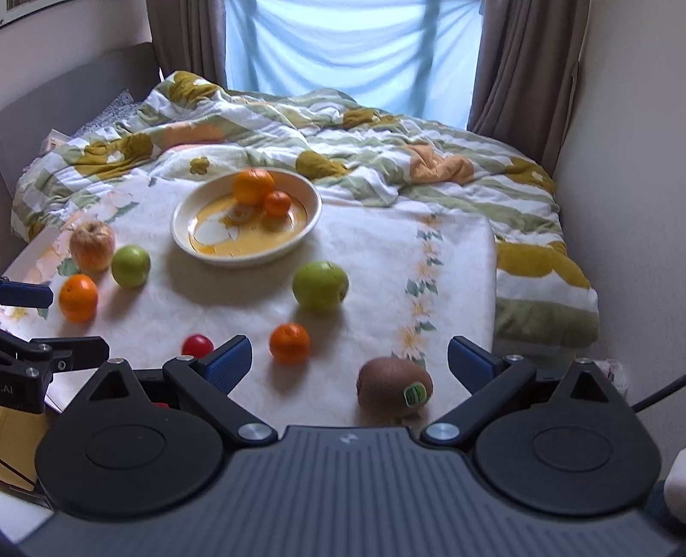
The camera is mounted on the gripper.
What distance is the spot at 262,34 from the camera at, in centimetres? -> 129.8 centimetres
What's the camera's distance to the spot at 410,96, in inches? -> 54.0 inches
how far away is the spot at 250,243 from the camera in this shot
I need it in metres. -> 0.377 metres
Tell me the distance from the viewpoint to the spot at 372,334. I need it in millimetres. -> 303 millimetres
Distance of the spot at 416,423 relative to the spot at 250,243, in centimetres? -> 27.4 centimetres
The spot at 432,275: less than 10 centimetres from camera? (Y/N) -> N
